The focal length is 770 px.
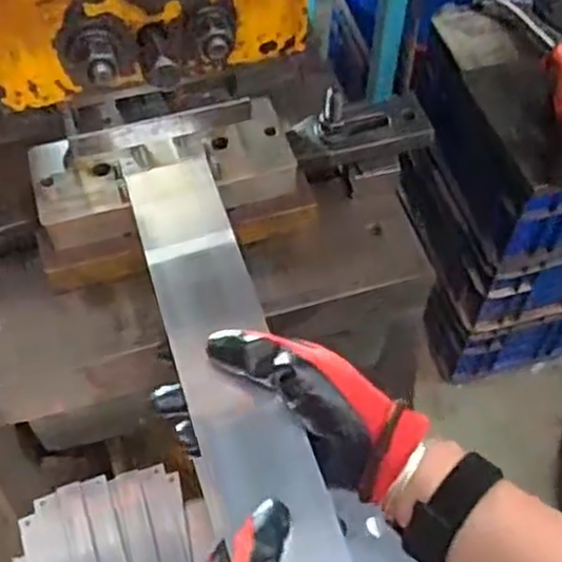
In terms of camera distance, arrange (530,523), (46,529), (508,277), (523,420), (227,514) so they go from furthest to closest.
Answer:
1. (523,420)
2. (508,277)
3. (46,529)
4. (227,514)
5. (530,523)

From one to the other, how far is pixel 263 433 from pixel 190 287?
11.5cm

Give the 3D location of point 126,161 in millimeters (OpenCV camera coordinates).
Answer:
(-114, -87, 569)

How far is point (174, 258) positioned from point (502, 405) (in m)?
0.905

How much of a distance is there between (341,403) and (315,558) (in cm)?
8.5

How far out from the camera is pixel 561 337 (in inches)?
49.53

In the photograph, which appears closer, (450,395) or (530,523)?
(530,523)

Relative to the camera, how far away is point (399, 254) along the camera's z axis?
0.608 m

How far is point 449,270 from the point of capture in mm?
1177

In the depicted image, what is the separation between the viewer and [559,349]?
1286 millimetres

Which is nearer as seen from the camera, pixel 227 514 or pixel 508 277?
pixel 227 514

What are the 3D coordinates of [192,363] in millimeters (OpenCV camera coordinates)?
(-55, 51, 472)

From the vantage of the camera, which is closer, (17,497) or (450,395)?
(17,497)

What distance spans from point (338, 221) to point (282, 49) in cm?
21.4

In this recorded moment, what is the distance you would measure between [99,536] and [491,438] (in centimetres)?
81.4

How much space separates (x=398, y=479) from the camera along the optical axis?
1.374 feet

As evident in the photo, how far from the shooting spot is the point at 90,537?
0.613 metres

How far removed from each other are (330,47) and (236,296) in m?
1.053

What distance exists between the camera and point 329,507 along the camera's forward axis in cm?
42.2

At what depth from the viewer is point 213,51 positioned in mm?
395

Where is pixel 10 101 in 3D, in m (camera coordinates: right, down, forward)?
(-0.140, -0.092, 0.400)

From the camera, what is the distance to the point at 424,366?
51.38 inches

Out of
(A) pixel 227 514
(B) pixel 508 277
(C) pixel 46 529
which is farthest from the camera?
(B) pixel 508 277
